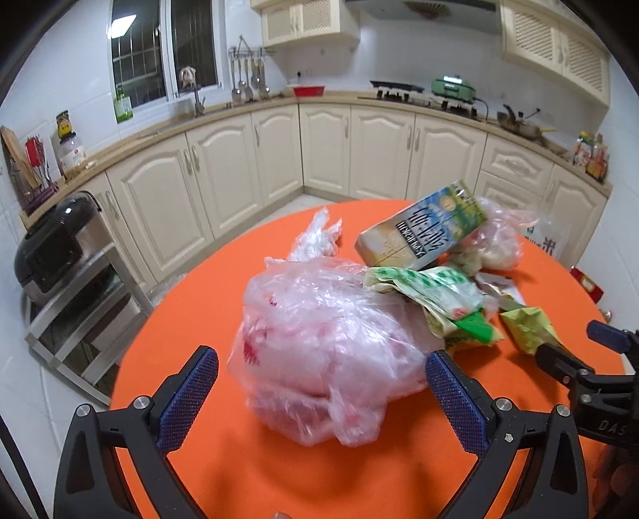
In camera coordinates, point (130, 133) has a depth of 1.041 m.
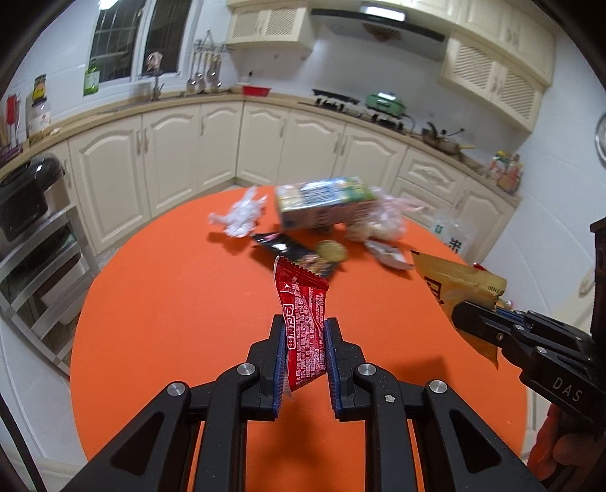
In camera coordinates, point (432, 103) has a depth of 1.475 m.
